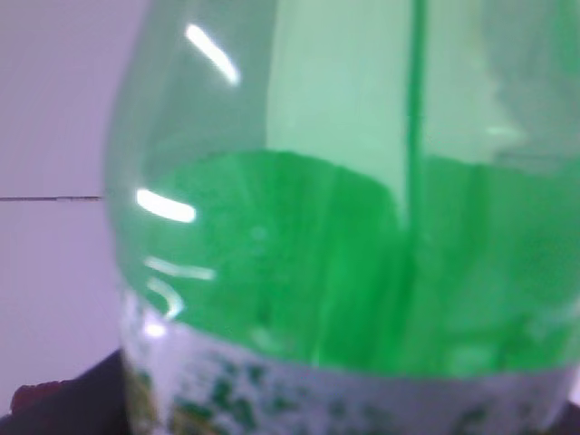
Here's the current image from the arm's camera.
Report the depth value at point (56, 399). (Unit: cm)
7.0cm

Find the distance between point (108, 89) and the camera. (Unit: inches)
13.1in

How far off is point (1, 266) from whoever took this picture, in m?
0.362m

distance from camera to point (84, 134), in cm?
34.0cm

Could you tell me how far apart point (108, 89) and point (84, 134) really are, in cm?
3.9cm

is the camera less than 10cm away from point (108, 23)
no

